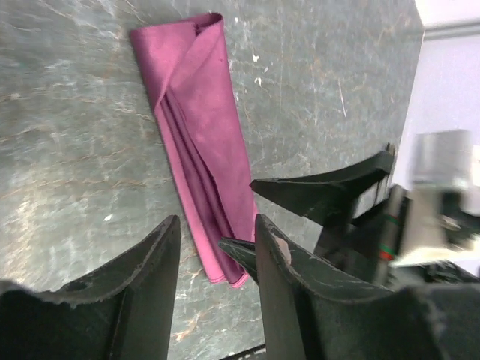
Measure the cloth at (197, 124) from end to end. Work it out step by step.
Real span ≈ 25.1 cm
Opposite edges: (175, 22), (232, 285)
Span in the image = sqrt((232 - 175)^2 + (285 - 22)^2) = 269 px
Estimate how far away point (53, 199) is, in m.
0.222
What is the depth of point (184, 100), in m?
0.276
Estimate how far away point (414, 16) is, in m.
0.726
